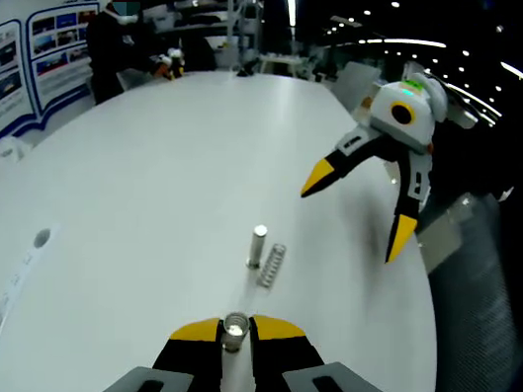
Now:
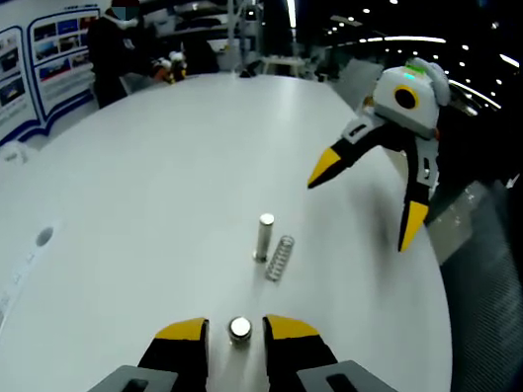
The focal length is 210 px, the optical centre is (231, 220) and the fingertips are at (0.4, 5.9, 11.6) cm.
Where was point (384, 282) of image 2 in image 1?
[372, 291]
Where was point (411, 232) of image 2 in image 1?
[399, 244]
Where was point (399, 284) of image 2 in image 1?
[387, 292]
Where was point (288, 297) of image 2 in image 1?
[279, 302]
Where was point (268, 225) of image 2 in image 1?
[261, 236]
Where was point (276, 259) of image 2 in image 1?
[268, 266]
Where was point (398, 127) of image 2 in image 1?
[393, 140]
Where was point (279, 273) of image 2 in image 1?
[271, 280]
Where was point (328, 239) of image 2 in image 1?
[319, 247]
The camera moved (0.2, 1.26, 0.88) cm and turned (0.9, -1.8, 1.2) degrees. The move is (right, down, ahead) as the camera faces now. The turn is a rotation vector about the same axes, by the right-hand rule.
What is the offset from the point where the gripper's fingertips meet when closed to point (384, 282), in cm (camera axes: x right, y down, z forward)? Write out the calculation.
Match in image 1: (372, 291)
Lens distortion: too large to triangulate
Depth by eye: about 18.5 cm
Right of the camera: about 17.4 cm
Down from the camera: about 7.1 cm
From the fingertips = (right, down, depth) - fingertips = (17.4, 7.1, 18.5) - (0.4, 5.9, 11.6) = (17.0, 1.2, 6.9) cm
Would closing now pinch that exact spot? no
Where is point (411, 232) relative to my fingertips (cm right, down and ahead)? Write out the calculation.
Match in image 1: (399, 244)
Lens distortion: too large to triangulate
Depth by eye: about 14.1 cm
Right of the camera: about 16.7 cm
Down from the camera: about 1.1 cm
From the fingertips = (right, down, depth) - fingertips = (16.7, 1.1, 14.1) - (0.4, 5.9, 11.6) = (16.3, -4.8, 2.5) cm
Would closing now pinch that exact spot? no
